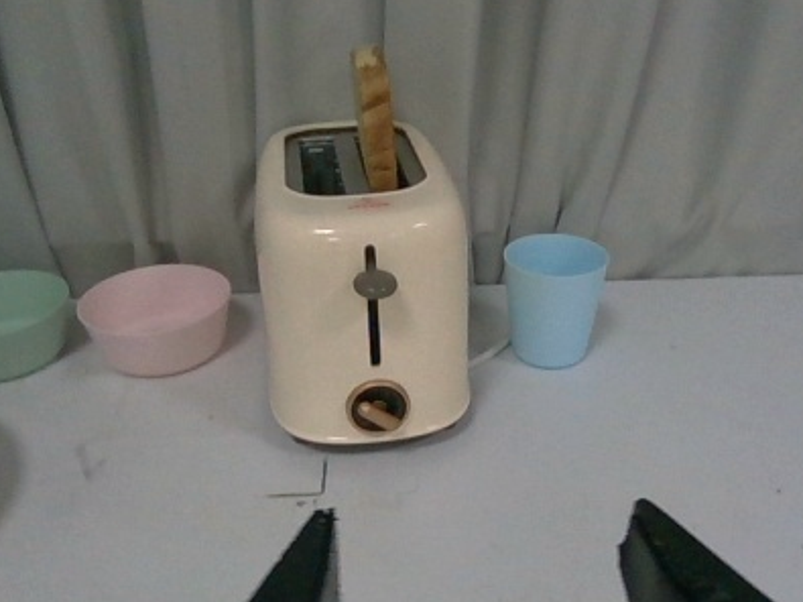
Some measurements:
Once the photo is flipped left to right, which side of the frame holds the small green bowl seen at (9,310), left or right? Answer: right
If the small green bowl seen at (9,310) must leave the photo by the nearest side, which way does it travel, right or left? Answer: left
